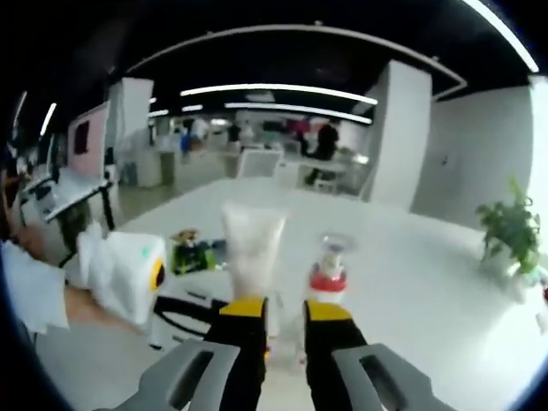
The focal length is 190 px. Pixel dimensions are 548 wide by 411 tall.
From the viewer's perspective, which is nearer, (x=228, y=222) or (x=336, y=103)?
(x=228, y=222)

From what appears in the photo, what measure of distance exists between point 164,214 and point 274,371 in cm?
56.9

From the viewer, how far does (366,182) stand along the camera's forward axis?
181.1cm

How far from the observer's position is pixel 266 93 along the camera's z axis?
360.5cm

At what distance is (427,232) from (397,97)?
2343 mm

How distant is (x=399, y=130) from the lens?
2.045m

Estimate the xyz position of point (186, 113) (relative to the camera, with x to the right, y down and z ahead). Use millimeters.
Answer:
(-2206, -2278, 3896)

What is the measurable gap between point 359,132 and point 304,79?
1.681 metres

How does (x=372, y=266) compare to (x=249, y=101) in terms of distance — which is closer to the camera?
(x=372, y=266)

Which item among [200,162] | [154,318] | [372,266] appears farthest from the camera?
[200,162]

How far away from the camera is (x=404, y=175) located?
87.39 inches

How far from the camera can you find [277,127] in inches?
153.84

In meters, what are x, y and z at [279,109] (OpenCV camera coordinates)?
(0.098, -2.125, 3.760)

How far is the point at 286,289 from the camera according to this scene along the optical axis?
0.320 metres

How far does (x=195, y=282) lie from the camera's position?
309 mm

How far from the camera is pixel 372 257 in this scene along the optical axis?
43.2 cm

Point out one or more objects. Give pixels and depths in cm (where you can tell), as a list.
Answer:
- potted plant [513,238]
- white tube [251,256]: 18.2 cm
- pump bottle [329,272]: 17.0 cm

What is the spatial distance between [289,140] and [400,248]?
3823 mm
